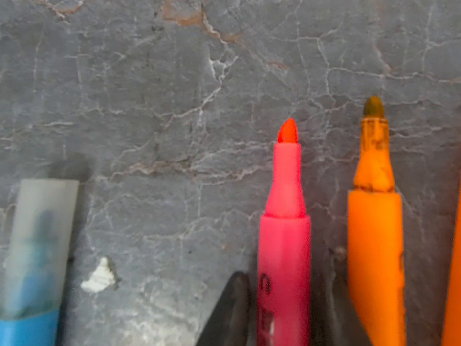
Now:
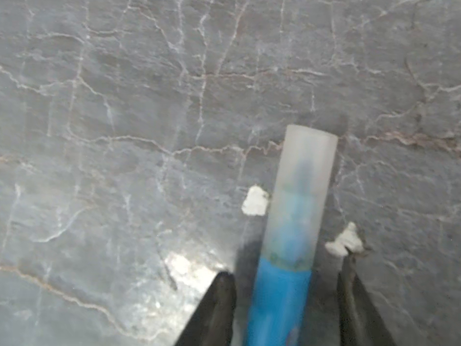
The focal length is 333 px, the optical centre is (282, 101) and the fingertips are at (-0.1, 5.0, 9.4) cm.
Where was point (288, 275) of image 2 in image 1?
[9, 326]
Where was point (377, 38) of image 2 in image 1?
[118, 81]
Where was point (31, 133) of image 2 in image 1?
out of view
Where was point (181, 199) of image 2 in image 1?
out of view
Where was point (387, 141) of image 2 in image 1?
[130, 174]
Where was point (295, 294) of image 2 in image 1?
[20, 343]
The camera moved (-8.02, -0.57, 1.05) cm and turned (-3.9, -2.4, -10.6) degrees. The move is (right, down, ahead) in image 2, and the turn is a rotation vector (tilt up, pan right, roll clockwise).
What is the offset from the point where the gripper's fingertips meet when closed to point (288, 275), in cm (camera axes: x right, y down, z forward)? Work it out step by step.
Same point in image 1: (9, 326)
Lens distortion: small
With the camera's turn undone = (9, 326) rotated by (3.9, 2.4, 10.6) degrees = (9, 240)
Shift in x = 9 - 288 = -279 px
Pixels from centre = 9 - 282 = -273 px
Depth = (focal length * move right - pixels from centre * move ahead) / shift = (333 * (-8.02) - (-273) * 1.05) / (-279) = (-2670.66 - (-286.65)) / (-279) = -2384.01 / (-279) = 8.5 cm
Right of the camera ≈ 0.2 cm
Down from the camera ≈ 4.2 cm
From the fingertips = (right, down, depth) - fingertips = (0.2, 4.2, 8.5) - (-0.1, 5.0, 9.4) = (0.3, -0.8, -0.9) cm
Is that point where the fingertips would close? maybe
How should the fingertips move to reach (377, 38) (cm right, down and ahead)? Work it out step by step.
Same point in image 1: (118, 81)
Lens distortion: small
With the camera's turn undone = (118, 81) rotated by (3.9, 2.4, 10.6) degrees = (142, 30)
Shift in x = 142 - 377 = -235 px
Pixels from centre = 142 - 282 = -140 px
Depth = (focal length * move right - pixels from centre * move ahead) / shift = (333 * (-8.02) - (-140) * 1.05) / (-235) = (-2670.66 - (-147)) / (-235) = -2523.66 / (-235) = 10.7 cm
Right of the camera = (x - centre x) * depth / focal length = (377 - 282) * 10.7 / 333 = 3.1 cm
Down from the camera = (y - centre y) * depth / focal length = (38 - 101) * 10.7 / 333 = -2.0 cm
From the fingertips = (right, down, depth) - fingertips = (3.1, -2.0, 10.7) - (-0.1, 5.0, 9.4) = (3.2, -7.0, 1.3) cm
Is that point where the fingertips would close? no
